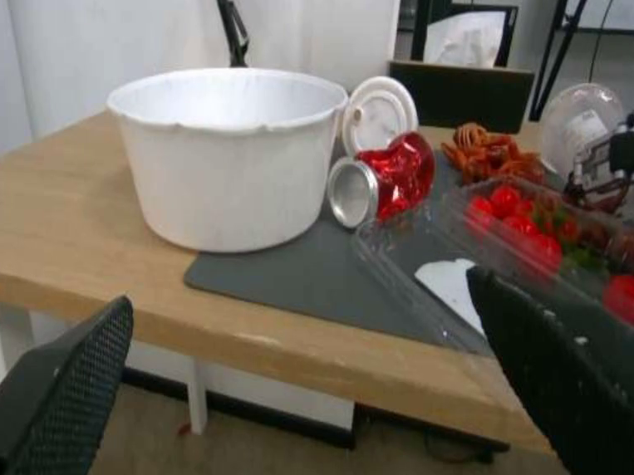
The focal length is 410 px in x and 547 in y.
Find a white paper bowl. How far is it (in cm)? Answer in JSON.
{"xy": [230, 156], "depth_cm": 30.6}
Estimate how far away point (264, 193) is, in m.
0.331
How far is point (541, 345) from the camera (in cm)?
8.8
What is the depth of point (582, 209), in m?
0.357
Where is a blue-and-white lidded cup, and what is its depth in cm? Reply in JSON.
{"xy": [379, 115], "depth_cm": 47.6}
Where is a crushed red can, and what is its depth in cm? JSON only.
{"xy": [385, 182], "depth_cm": 38.7}
